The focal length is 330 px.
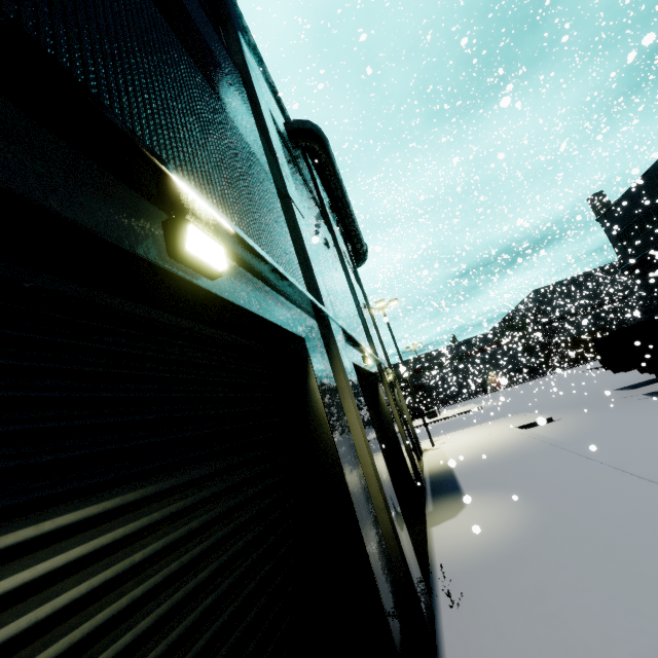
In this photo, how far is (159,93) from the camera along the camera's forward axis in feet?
9.39

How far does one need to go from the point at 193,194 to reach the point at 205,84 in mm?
3195

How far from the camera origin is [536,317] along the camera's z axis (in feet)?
230

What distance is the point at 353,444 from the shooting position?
16.2 feet

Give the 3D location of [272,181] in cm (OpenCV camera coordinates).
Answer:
(-108, -284, 634)

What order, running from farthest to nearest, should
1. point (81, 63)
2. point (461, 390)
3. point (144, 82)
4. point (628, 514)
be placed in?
point (461, 390), point (628, 514), point (144, 82), point (81, 63)

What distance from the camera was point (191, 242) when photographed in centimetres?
212

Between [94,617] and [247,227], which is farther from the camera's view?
[247,227]

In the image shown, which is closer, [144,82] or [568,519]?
[144,82]

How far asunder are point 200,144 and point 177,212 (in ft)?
5.12

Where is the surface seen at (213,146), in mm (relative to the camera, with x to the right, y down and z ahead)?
(-1306, -2061, 3715)

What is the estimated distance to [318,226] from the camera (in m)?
11.1

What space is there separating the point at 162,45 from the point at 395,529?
6454 mm

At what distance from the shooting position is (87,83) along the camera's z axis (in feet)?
6.40

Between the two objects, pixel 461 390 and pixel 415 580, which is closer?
pixel 415 580

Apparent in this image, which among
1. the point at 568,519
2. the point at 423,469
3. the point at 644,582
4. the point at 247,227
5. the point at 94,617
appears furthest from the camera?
the point at 423,469

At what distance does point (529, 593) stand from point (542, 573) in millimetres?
565

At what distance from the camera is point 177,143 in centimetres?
284

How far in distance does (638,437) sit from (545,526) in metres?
7.57

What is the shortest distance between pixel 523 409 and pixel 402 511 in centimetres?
2219

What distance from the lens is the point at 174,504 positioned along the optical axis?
1.88 meters

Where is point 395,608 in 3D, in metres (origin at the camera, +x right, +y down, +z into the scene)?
(0.81, 3.42, 4.03)

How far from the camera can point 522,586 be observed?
5113 millimetres
